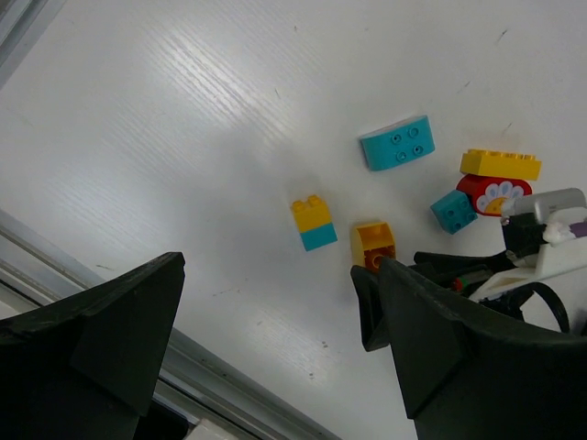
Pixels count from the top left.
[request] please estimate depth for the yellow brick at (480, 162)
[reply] Approximately 33.7 centimetres
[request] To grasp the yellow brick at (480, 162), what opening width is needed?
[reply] Approximately 2.4 centimetres
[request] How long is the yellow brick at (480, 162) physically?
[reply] Approximately 7.1 centimetres
